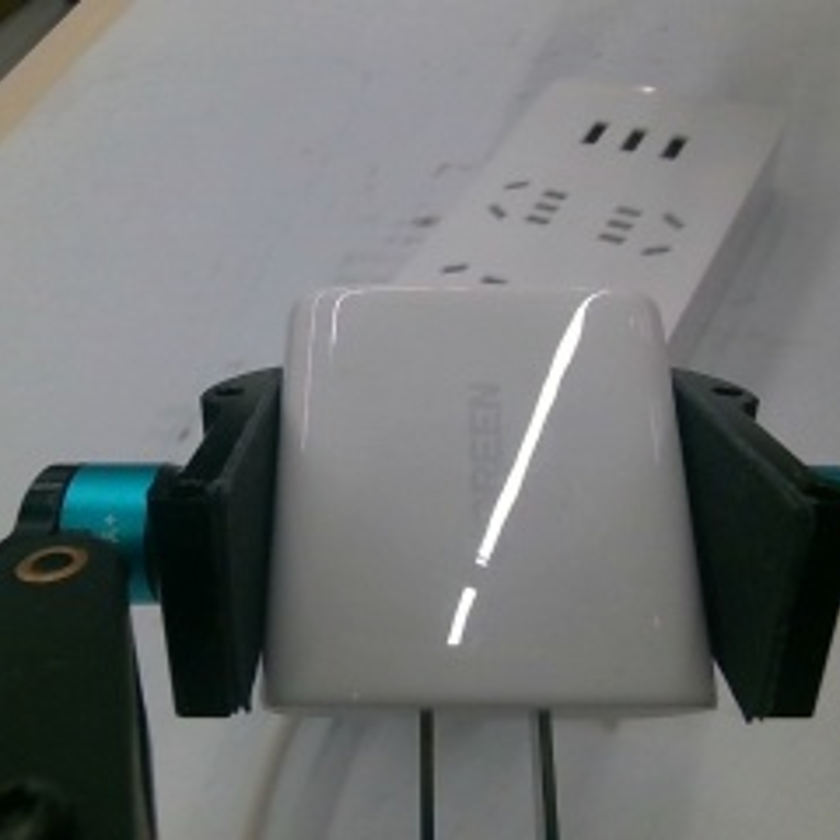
in the image, relative to the power strip, is the white UGREEN wall charger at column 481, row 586 left or right?
A) right
B) left
B
Does the white UGREEN wall charger need to move down or up in the image so that it reaches the power strip?
A) up
B) down
A
The white UGREEN wall charger is where the power strip needs to go. Does it have to move closer to the camera or farther from the camera?
A) farther
B) closer
B
